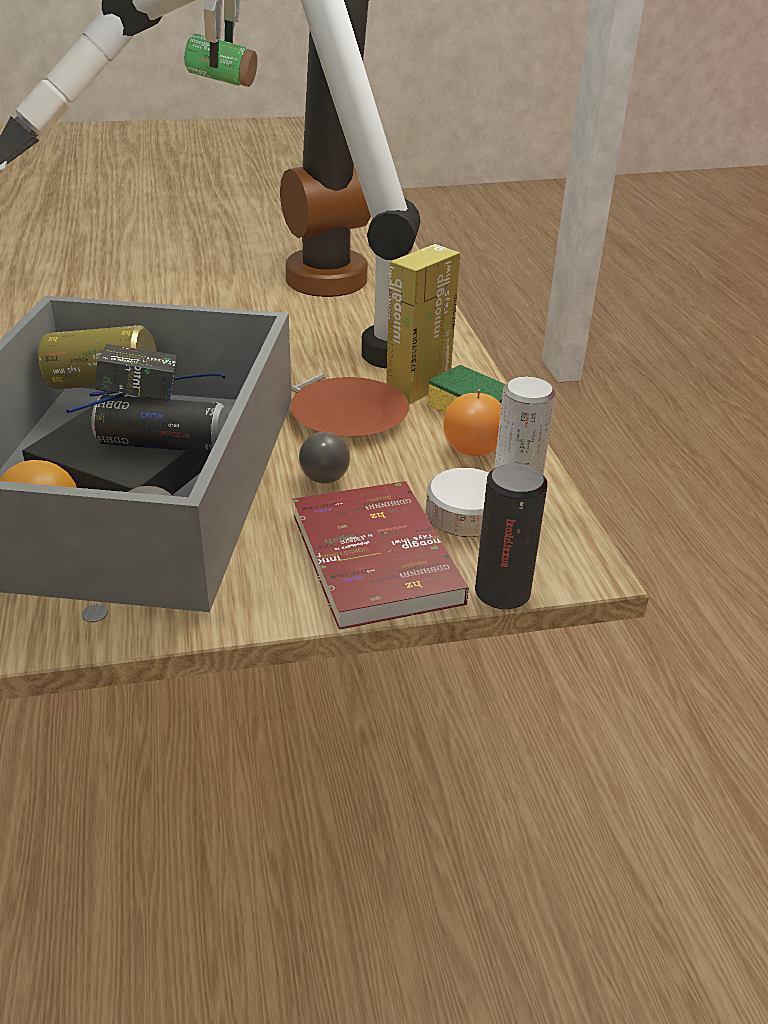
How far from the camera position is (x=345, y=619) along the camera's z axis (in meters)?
0.850

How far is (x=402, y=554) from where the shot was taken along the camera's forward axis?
0.908 meters

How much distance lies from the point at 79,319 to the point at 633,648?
3.773ft

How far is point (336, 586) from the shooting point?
2.845ft

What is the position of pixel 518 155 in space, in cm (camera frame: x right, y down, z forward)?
(58.1, -154.0, 406.3)

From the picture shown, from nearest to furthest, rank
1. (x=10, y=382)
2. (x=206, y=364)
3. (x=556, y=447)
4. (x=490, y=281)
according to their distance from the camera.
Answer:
(x=10, y=382)
(x=206, y=364)
(x=556, y=447)
(x=490, y=281)

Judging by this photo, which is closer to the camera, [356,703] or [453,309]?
[453,309]

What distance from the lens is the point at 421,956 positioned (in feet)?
4.158

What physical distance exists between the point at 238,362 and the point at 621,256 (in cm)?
260.0

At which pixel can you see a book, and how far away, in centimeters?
(377, 555), 90.6 centimeters

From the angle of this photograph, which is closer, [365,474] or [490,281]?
[365,474]

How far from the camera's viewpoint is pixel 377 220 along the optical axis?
3.794 feet

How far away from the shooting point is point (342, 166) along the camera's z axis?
53.67 inches

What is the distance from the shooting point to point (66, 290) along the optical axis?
4.765 ft

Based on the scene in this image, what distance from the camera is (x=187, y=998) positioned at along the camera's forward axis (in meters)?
1.214

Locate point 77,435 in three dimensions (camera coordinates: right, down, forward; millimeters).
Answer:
(-335, -84, 1028)

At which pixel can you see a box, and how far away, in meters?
(421, 318), 1.132 meters

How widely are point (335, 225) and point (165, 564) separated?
76.1 cm

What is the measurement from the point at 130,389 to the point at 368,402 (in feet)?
1.051
